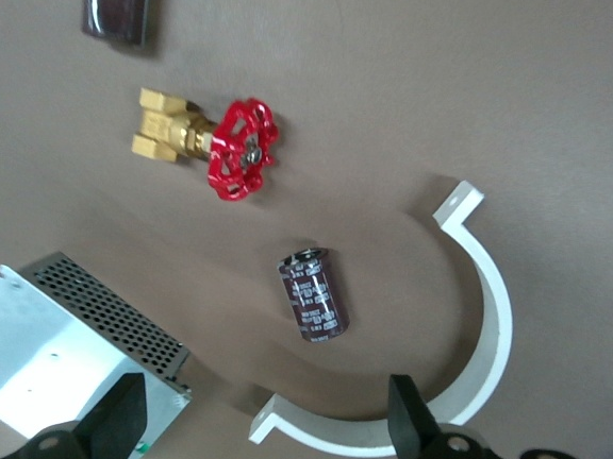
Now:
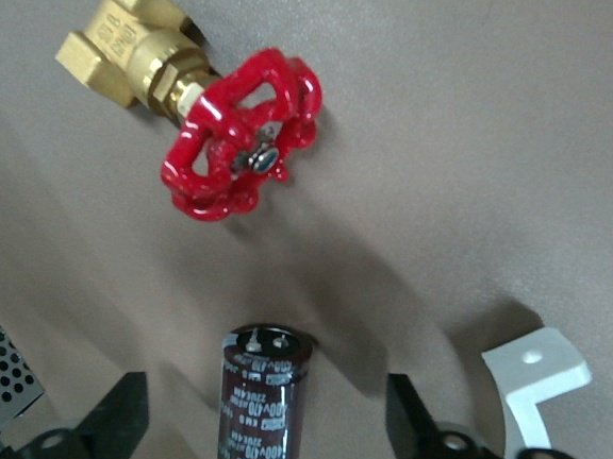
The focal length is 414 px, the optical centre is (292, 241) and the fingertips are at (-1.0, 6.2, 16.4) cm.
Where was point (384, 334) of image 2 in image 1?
[370, 229]
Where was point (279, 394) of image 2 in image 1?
[318, 278]
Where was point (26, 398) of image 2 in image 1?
[181, 355]
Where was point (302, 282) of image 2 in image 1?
[308, 218]
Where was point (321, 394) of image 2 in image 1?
[349, 280]
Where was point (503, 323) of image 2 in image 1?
[437, 191]
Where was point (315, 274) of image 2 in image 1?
[314, 211]
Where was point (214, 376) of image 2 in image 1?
[283, 296]
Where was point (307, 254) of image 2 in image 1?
[304, 200]
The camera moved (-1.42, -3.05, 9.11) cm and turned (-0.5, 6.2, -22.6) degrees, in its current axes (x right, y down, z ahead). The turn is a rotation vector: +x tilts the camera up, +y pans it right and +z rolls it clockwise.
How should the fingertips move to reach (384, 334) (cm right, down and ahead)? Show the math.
In image 1: (370, 229)
Lens distortion: small
Without the rotation = (370, 229) rotated by (0.5, -6.2, 22.6) degrees = (325, 247)
Disparity in y = 247 − 334 = -87 px
Pixels from centre = 247 − 241 = 6 px
Depth = (focal length × move down − pixels from centre × move ahead) / disparity = (414 × (-3.05) − 6 × 9.11) / (-87) = (-1262.7 − 54.66) / (-87) = -1317.36 / (-87) = 15.1 cm
Right of the camera = (x − centre x) × depth / focal length = (384 − 292) × 15.1 / 414 = 3.4 cm
Down from the camera = (y − centre y) × depth / focal length = (334 − 241) × 15.1 / 414 = 3.4 cm
Offset = (right, down, depth) − fingertips = (3.4, 3.4, 15.1) − (-1.0, 6.2, 16.4) = (4.4, -2.8, -1.3) cm
Between the fingers? no
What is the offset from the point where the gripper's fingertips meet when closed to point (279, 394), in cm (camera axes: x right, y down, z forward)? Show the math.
In image 1: (318, 278)
Lens distortion: small
Without the rotation = (318, 278) rotated by (0.5, -6.2, 22.6) degrees = (259, 273)
Disparity in y = 273 − 394 = -121 px
Pixels from centre = 273 − 241 = 32 px
Depth = (focal length × move down − pixels from centre × move ahead) / disparity = (414 × (-3.05) − 32 × 9.11) / (-121) = (-1262.7 − 291.52) / (-121) = -1554.22 / (-121) = 12.8 cm
Right of the camera = (x − centre x) × depth / focal length = (279 − 292) × 12.8 / 414 = -0.4 cm
Down from the camera = (y − centre y) × depth / focal length = (394 − 241) × 12.8 / 414 = 4.7 cm
Offset = (right, down, depth) − fingertips = (-0.4, 4.7, 12.8) − (-1.0, 6.2, 16.4) = (0.6, -1.5, -3.6) cm
Between the fingers? maybe
